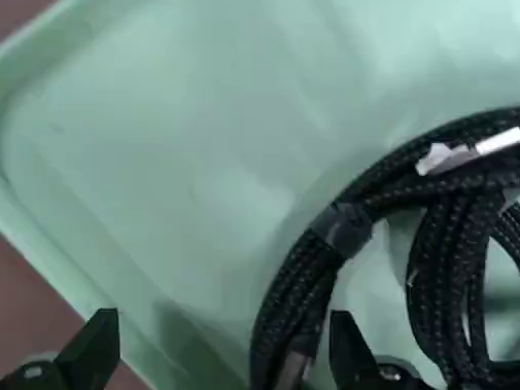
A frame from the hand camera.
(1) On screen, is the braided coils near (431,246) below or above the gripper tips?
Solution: above
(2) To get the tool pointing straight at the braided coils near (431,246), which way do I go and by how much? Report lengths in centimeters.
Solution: right 7.9, up 2.9
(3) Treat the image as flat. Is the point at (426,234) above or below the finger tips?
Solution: above
